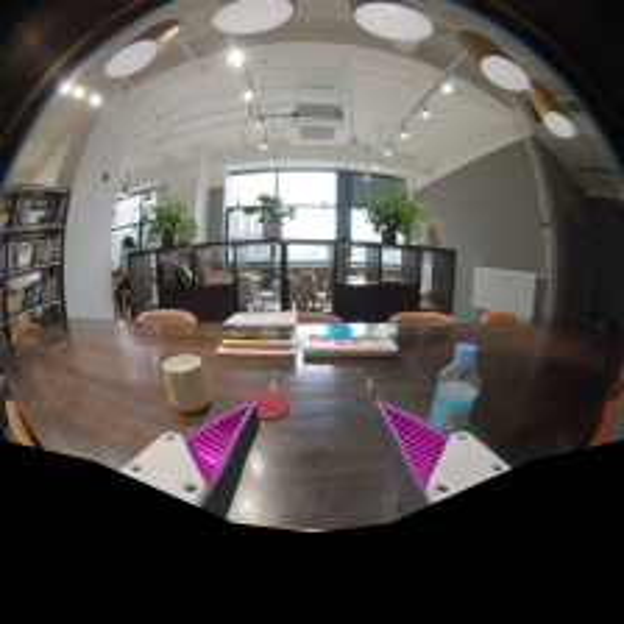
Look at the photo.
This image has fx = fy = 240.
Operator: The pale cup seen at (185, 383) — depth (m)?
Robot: 0.38
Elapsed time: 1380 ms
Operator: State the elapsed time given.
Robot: 1380 ms
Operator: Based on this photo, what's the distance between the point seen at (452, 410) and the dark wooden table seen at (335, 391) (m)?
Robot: 0.28
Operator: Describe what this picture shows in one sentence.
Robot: A fisheye view from a gripper shows a dark wooden table with a pale cup, a red round mat, stacks of books and a plastic bottle, in a room with shelves, plants and windows.
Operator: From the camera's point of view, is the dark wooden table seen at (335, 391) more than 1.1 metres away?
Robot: Nope
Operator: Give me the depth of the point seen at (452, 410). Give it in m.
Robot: 0.27
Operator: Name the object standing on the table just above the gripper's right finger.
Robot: a plastic bottle with a blue cap
